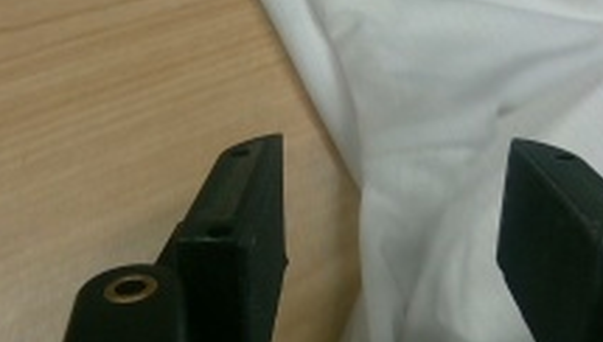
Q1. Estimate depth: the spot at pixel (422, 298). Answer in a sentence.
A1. Relative to the camera, the spot at pixel (422, 298) sits at a depth of 0.123 metres.

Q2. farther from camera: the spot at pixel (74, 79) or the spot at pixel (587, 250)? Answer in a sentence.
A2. For the spot at pixel (74, 79) versus the spot at pixel (587, 250), the deeper object is the spot at pixel (74, 79).

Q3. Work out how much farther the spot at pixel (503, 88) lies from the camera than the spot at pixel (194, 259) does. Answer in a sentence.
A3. The front-to-back separation from the spot at pixel (194, 259) back to the spot at pixel (503, 88) is 0.085 metres.

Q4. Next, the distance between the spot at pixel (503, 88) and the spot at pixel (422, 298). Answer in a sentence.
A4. The direct distance between the spot at pixel (503, 88) and the spot at pixel (422, 298) works out to 0.066 metres.

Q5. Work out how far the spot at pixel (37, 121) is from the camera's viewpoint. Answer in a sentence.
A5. The depth of the spot at pixel (37, 121) is 0.147 metres.

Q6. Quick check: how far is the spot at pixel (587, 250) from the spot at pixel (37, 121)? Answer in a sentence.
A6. In the real scene, the spot at pixel (587, 250) and the spot at pixel (37, 121) are separated by 0.125 metres, point to point.

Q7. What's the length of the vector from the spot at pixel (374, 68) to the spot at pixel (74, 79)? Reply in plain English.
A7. Straight-line distance, the spot at pixel (374, 68) to the spot at pixel (74, 79): 0.075 metres.

